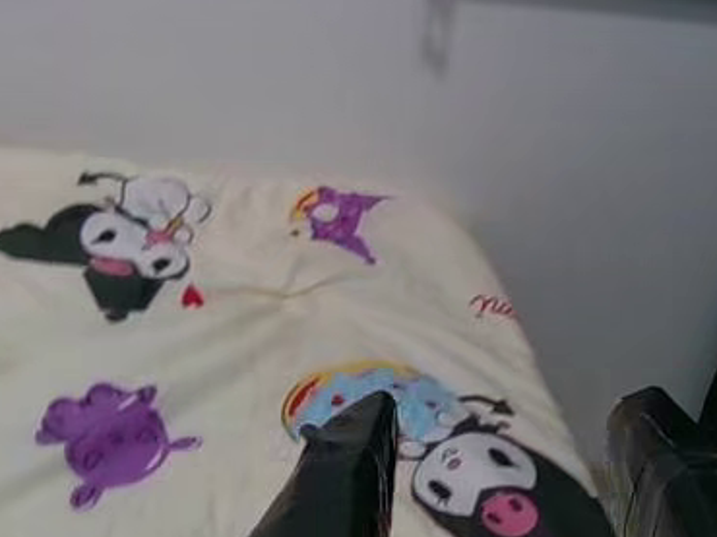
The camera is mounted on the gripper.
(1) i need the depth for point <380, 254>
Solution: 84.9 cm
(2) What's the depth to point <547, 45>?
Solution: 91.5 cm
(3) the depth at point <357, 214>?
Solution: 88.9 cm
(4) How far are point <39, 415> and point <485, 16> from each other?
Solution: 62.8 cm
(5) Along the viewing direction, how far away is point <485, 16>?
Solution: 90.1 cm
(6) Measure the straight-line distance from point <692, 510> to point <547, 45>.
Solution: 90.8 cm
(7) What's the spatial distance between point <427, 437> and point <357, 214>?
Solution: 34.4 cm
